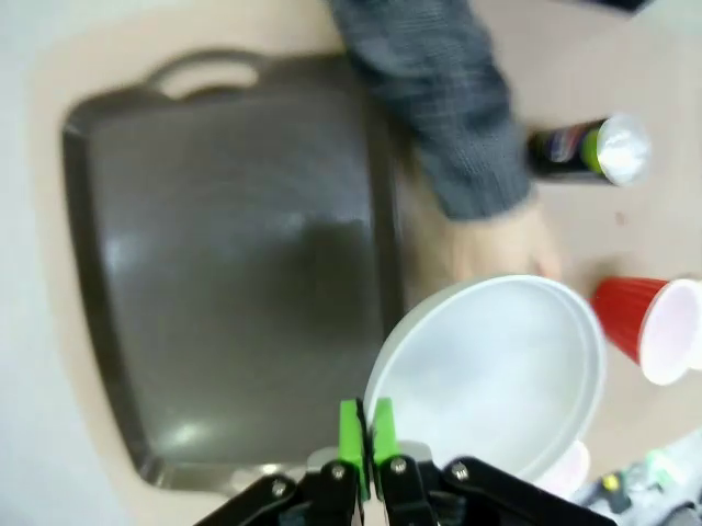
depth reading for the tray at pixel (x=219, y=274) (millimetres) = 327
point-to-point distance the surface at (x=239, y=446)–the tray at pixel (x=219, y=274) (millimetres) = 174
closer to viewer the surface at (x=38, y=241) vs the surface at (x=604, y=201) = surface at (x=38, y=241)
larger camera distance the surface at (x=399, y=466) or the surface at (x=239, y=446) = surface at (x=239, y=446)
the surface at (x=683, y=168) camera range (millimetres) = 352
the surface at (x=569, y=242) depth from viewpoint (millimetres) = 355
